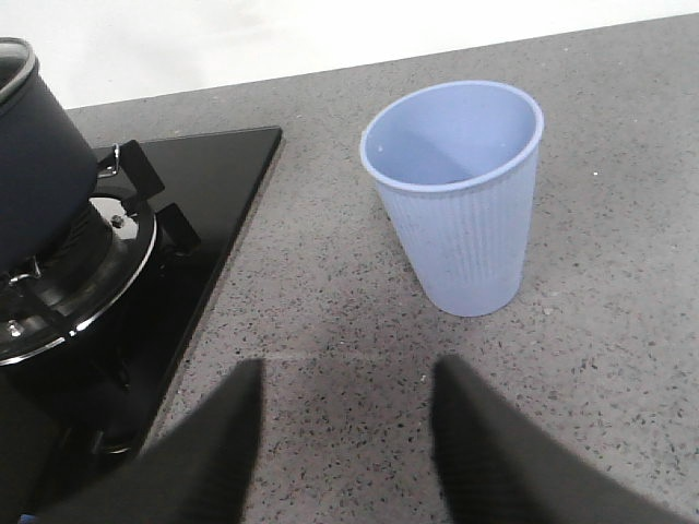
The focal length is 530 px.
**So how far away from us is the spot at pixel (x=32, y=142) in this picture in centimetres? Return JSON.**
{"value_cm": 33}

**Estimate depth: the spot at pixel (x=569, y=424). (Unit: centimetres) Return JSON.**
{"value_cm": 25}

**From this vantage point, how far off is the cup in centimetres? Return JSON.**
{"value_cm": 22}

